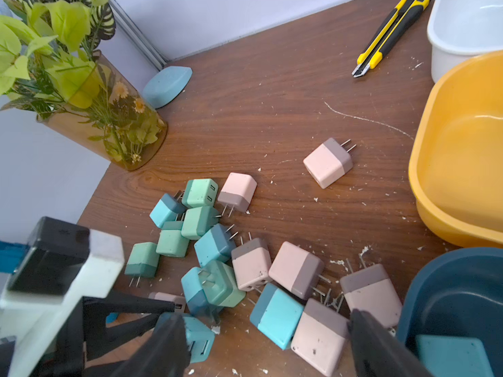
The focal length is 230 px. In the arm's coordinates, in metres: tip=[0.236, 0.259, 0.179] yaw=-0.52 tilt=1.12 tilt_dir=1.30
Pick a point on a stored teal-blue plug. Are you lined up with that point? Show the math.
Stored teal-blue plug: at (455, 363)
Going straight down, the gripper lands at: (335, 347)
Offset right in the picture ≈ 0.082 m
Offset up in the picture ≈ -0.011 m
Picture right, in the arm's axes = (cos(yaw), sin(yaw)) = (cos(-0.52), sin(-0.52)) = (0.868, -0.497)
Picture up, in the arm's axes = (-sin(yaw), cos(yaw)) = (0.497, 0.868)
Move = offset right × picture right + offset up × picture up = 0.082 × (0.868, -0.497) + (-0.011) × (0.497, 0.868) = (0.066, -0.050) m
Goal = tip + move = (0.236, 0.259) + (0.066, -0.050) = (0.302, 0.209) m
Distance to move = √(0.066² + (-0.050)²) = 0.083 m
Lined up (within 0.02 m)? 0.083 ≥ 0.02, so no
